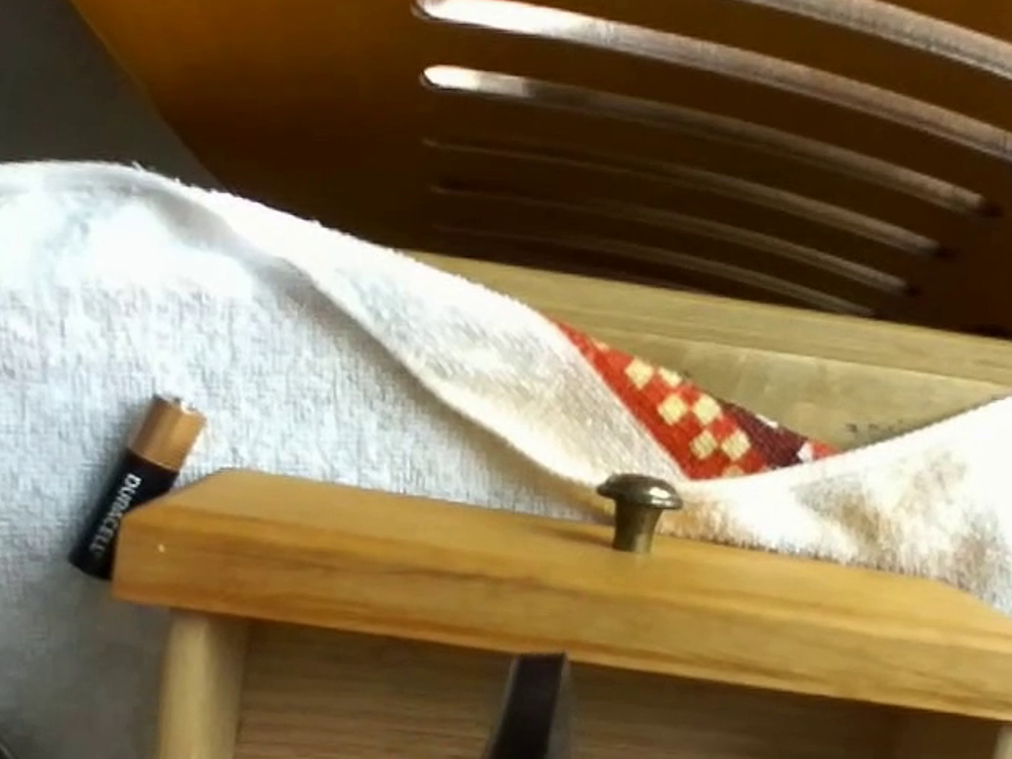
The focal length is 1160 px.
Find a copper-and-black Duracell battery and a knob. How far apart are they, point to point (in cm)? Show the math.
Copper-and-black Duracell battery: pixel (160, 446), depth ~ 29.6 cm
Knob: pixel (644, 497), depth ~ 28.0 cm
Offset in the image plane ~ 12.4 cm
Depth offset = 29.6 - 28.0 = 1.6 cm
Straight-line distance = sqrt(offset in the image plane**2 + depth offset**2) = sqrt(12.4**2 + 1.6**2) = 12.5 cm
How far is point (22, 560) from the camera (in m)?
0.298
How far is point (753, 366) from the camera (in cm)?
34.0
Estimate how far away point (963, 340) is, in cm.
36.0
